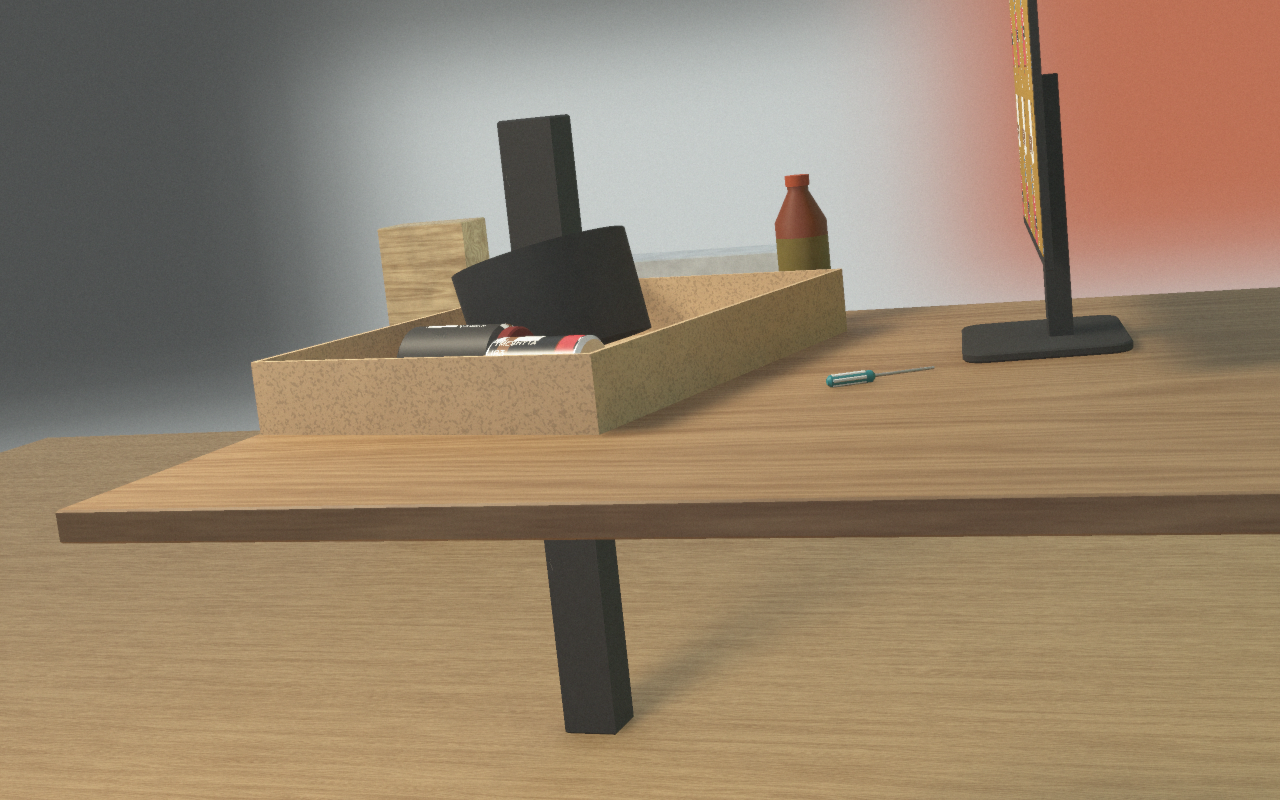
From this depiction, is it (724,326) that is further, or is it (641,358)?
(724,326)

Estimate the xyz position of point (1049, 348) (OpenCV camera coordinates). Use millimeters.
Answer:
(411, -52, 1813)

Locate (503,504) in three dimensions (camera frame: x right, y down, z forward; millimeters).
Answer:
(-106, 81, 1401)

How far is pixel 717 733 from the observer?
345.9cm

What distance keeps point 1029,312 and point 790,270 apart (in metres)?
0.291

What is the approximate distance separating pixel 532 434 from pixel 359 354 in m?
0.369

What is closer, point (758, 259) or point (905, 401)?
point (905, 401)

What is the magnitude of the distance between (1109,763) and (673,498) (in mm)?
2006

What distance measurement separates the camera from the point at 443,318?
83.31 inches

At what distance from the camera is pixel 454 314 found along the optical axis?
84.09 inches

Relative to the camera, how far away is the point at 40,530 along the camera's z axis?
6016 mm

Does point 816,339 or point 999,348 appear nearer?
point 999,348

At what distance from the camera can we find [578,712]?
138.76 inches

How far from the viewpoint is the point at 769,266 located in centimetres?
495.8

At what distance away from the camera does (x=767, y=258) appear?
4.956 m

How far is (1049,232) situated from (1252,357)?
0.242m

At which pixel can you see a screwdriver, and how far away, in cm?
(864, 376), 177.0 cm

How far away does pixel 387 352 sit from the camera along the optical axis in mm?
2021
